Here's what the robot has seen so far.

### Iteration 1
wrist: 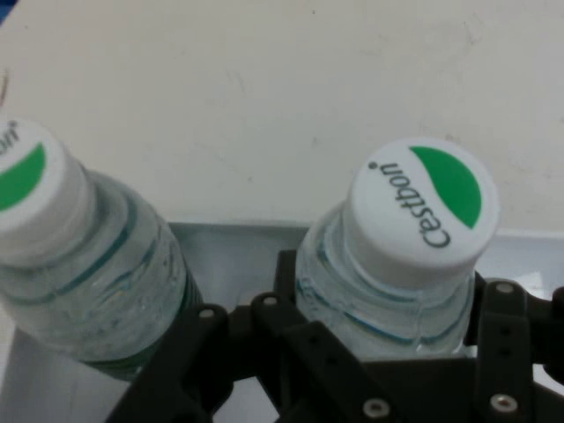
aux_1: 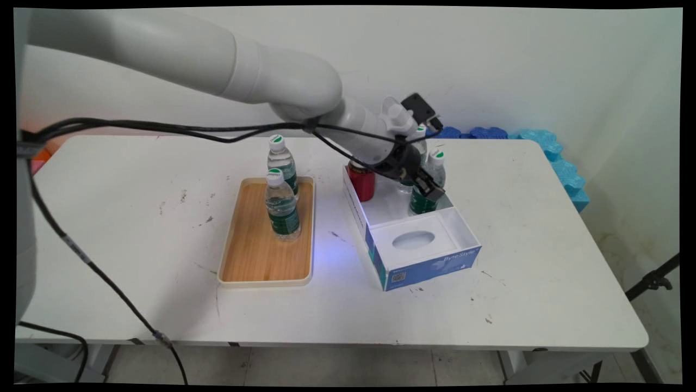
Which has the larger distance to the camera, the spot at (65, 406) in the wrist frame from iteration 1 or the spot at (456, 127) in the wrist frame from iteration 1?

The spot at (456, 127) in the wrist frame from iteration 1 is further away.


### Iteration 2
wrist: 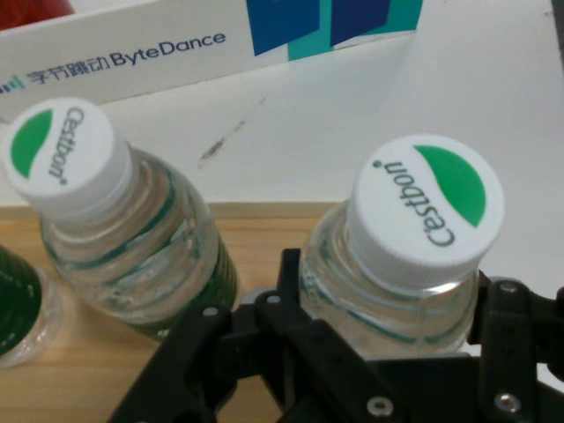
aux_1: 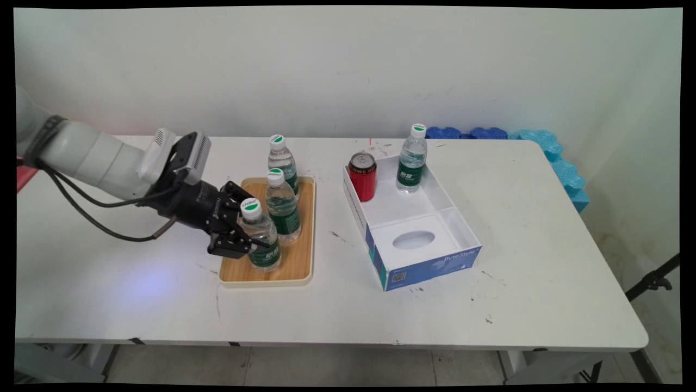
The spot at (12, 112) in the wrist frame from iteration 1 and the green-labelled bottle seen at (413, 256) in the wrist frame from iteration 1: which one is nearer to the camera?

The green-labelled bottle seen at (413, 256) in the wrist frame from iteration 1 is closest.

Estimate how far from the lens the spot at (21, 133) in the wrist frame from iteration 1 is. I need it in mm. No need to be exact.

Somewhere near 136 millimetres.

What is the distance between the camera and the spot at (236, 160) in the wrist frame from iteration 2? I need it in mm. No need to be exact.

That's 360 millimetres.

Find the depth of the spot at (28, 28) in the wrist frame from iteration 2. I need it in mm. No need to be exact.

Depth: 310 millimetres.

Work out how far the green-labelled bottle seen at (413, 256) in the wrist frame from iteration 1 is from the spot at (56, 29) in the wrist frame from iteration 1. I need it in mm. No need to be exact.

roughly 358 millimetres

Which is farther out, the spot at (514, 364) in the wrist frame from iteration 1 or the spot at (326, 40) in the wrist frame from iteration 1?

It's the spot at (326, 40) in the wrist frame from iteration 1.

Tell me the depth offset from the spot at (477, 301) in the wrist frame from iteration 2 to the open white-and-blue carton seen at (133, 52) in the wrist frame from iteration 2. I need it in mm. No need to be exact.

It's 187 millimetres farther away.

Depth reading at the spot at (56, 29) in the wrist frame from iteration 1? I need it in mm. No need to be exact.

389 millimetres or so.

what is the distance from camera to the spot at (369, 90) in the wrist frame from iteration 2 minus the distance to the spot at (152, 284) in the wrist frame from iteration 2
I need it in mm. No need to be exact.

Looks like 185 millimetres.

